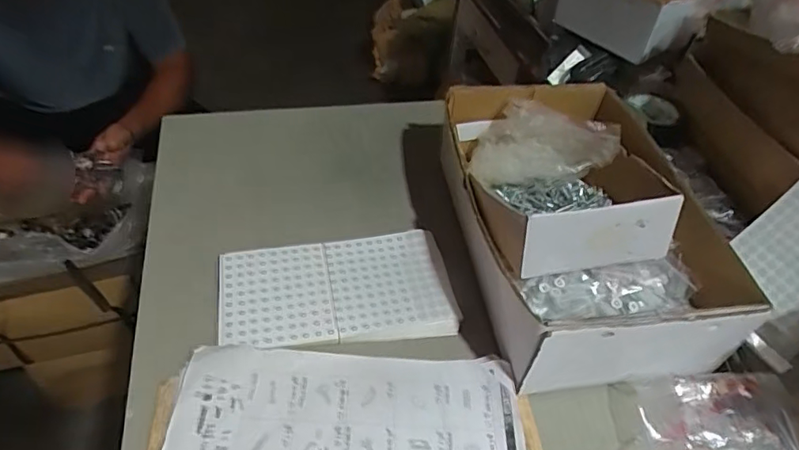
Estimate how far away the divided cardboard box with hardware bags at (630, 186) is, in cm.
54.2
